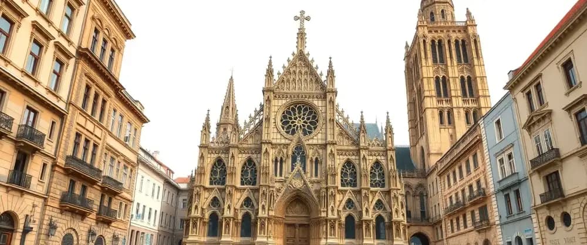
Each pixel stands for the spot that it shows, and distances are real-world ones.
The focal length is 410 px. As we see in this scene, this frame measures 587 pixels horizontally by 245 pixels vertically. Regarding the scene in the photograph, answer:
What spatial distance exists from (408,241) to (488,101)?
927 inches

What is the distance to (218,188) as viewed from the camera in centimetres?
4022

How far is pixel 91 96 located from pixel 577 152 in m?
28.4

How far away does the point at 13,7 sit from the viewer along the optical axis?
1888cm

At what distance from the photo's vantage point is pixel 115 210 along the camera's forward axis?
29.7 metres

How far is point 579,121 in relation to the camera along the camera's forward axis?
69.8ft

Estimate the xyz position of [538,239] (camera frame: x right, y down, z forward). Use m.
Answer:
(14.79, 7.05, 24.47)

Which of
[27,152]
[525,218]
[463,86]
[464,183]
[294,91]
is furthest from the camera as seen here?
[463,86]

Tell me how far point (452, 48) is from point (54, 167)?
50.2 m

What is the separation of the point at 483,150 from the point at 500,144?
3007mm

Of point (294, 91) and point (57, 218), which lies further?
point (294, 91)

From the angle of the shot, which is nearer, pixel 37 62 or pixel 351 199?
pixel 37 62

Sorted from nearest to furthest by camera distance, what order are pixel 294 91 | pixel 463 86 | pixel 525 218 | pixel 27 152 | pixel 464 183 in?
pixel 27 152
pixel 525 218
pixel 464 183
pixel 294 91
pixel 463 86

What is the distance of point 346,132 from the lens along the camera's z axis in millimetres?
42469

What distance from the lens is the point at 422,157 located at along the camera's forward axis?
54219mm

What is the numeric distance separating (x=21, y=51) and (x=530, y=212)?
30153 millimetres

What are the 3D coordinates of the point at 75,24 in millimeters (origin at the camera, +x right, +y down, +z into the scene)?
(-13120, -5898, 24391)

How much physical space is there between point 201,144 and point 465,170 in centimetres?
2566

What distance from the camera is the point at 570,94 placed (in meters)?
21.8

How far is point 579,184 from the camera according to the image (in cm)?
2092

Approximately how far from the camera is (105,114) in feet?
93.5

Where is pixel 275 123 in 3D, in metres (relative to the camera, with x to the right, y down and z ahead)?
(-1.88, 0.12, 42.66)

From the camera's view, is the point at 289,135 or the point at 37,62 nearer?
the point at 37,62
